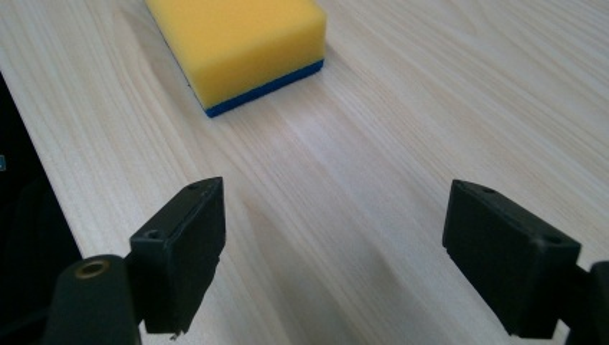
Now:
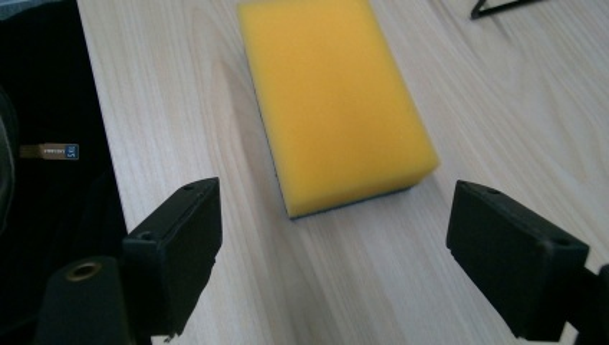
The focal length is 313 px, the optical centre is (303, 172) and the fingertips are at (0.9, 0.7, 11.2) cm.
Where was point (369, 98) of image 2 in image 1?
out of view
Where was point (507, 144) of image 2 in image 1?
[402, 20]
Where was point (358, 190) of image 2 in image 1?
[260, 52]
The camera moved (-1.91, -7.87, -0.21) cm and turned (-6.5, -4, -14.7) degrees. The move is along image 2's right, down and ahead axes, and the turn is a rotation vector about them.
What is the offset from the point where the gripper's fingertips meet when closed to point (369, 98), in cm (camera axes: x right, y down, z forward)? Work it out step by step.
Match in image 1: out of view, so can't triangulate
Depth ~ 14.5 cm
Right of the camera = (x - centre x) * depth / focal length = (369 - 303) * 14.5 / 313 = 3.1 cm
Down from the camera = (y - centre y) * depth / focal length = (98 - 172) * 14.5 / 313 = -3.4 cm
Offset = (right, down, depth) - fingertips = (3.1, -3.4, 14.5) - (0.9, 0.7, 11.2) = (2.2, -4.1, 3.3) cm
If I closed now, would that point be between the fingertips? no
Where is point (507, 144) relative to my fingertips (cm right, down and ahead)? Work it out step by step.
Match in image 1: (402, 20)
Lens distortion: small
With the camera's turn undone = (402, 20) rotated by (6.5, 4, 14.7) degrees = (477, 5)
Shift in y = 5 - 144 = -139 px
Pixels from centre = 5 - 172 = -167 px
Depth = (focal length * move down - pixels from centre * move ahead) / shift = (313 * (-7.87) - (-167) * (-0.21)) / (-139) = (-2463.31 - 35.07) / (-139) = -2498.38 / (-139) = 18.0 cm
Right of the camera = (x - centre x) * depth / focal length = (507 - 303) * 18.0 / 313 = 11.7 cm
Down from the camera = (y - centre y) * depth / focal length = (144 - 172) * 18.0 / 313 = -1.6 cm
Offset = (right, down, depth) - fingertips = (11.7, -1.6, 18.0) - (0.9, 0.7, 11.2) = (10.8, -2.3, 6.8) cm
If I closed now, would that point be between the fingertips? no
